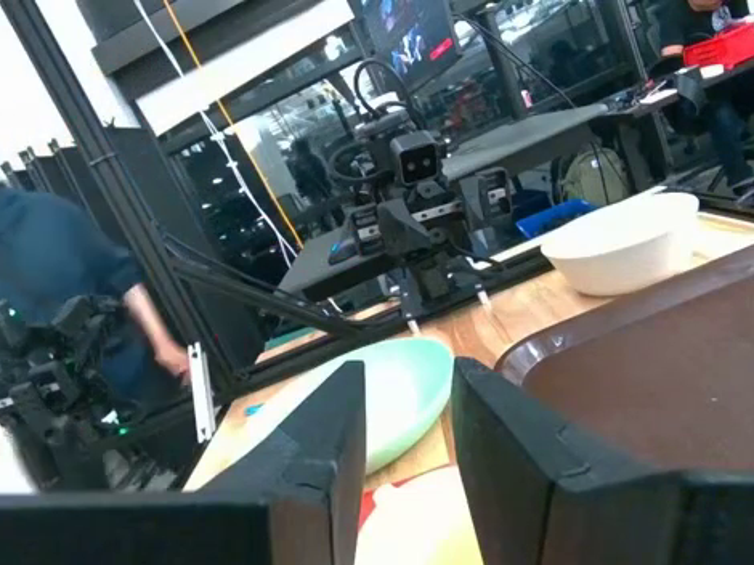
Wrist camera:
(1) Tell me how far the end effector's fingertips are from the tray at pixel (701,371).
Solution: 38.7 cm
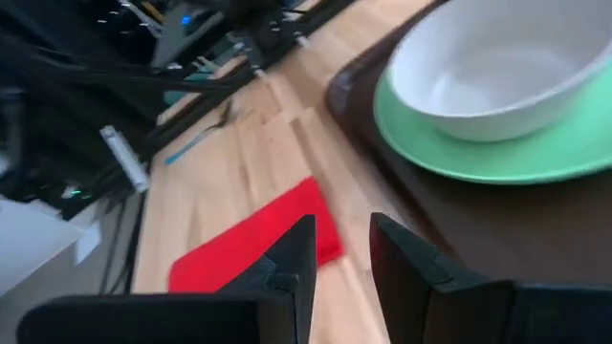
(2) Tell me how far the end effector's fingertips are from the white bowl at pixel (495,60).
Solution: 30.7 cm
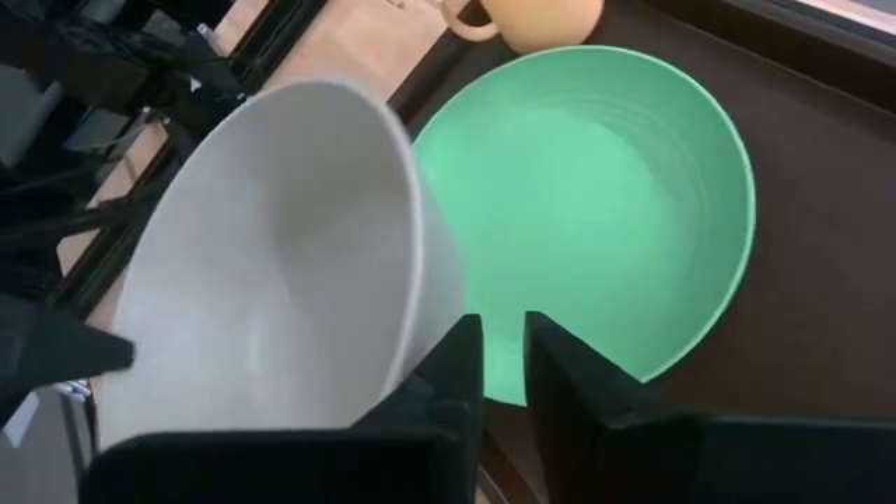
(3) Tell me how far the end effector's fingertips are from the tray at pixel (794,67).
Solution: 30.2 cm
